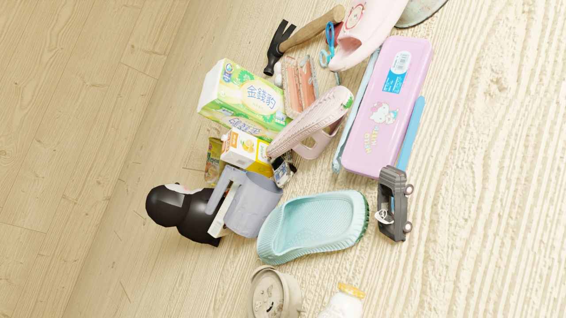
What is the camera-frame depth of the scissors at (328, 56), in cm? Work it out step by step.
Edge pixels: (330, 21), (337, 85)
True size across the line of sight ≈ 12.2 cm
Apparent size = sqrt((337 - 330)^2 + (85 - 21)^2) = 64 px
Focal length ≈ 410 px
Depth = focal length * true size / apparent size = 410 * 12.2 / 64 = 78.2 cm
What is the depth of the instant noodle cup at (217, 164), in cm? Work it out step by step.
Edge pixels: (219, 138), (213, 186)
True size across the line of sight ≈ 11.9 cm
Apparent size = sqrt((219 - 213)^2 + (186 - 138)^2) = 48 px
Depth = focal length * true size / apparent size = 410 * 11.9 / 48 = 101.6 cm
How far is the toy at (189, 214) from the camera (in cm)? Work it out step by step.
Edge pixels: (145, 203), (222, 203)
True size across the line of sight ≈ 17.8 cm
Apparent size = 222 - 145 = 77 px
Depth = focal length * true size / apparent size = 410 * 17.8 / 77 = 94.8 cm
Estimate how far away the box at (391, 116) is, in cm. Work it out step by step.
Edge pixels: (412, 37), (360, 175)
True size across the line of sight ≈ 22.0 cm
Apparent size = sqrt((412 - 360)^2 + (175 - 37)^2) = 147 px
Depth = focal length * true size / apparent size = 410 * 22.0 / 147 = 61.4 cm
